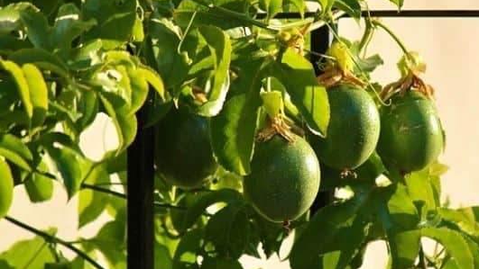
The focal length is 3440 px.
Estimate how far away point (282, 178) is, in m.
2.41
